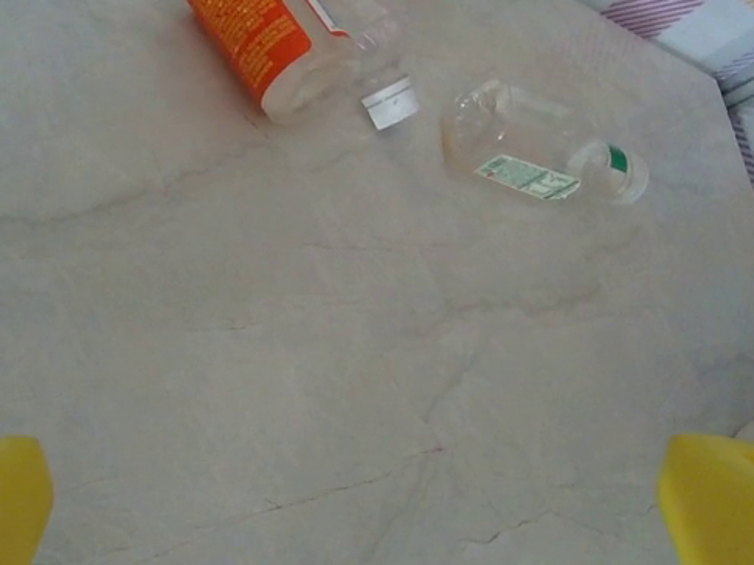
- Would the gripper be described as being to the right of the orange label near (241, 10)? Write 1 for yes and 0 for no.
- 1
- Down or up in the image: which way moves the gripper toward the orange label?
- Up.
